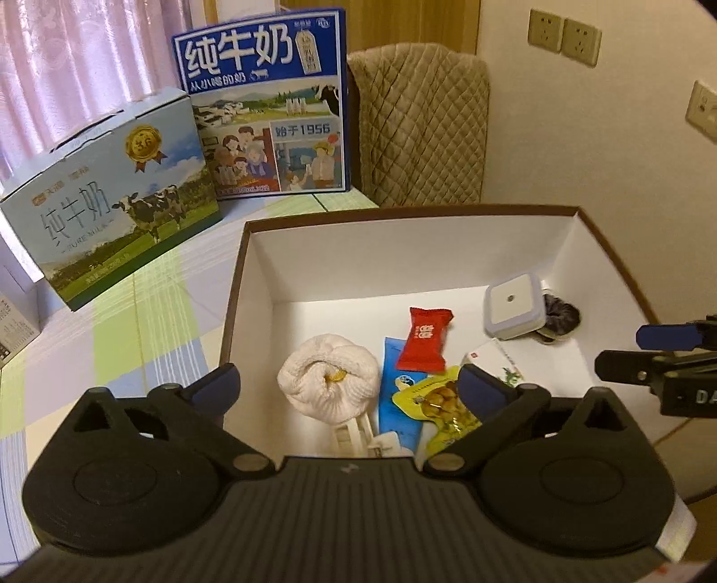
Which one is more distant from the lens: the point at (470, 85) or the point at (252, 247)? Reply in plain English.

Between the point at (470, 85) and the point at (252, 247), the greater distance from the camera belongs to the point at (470, 85).

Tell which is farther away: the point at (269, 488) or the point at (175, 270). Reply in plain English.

Between the point at (269, 488) and the point at (175, 270), the more distant from the lens is the point at (175, 270).

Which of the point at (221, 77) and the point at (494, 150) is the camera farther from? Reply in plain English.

In terms of distance to the camera, between the point at (221, 77) and the point at (494, 150) the larger belongs to the point at (494, 150).

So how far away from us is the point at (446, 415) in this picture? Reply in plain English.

Looking through the camera, the point at (446, 415) is about 258 millimetres away.

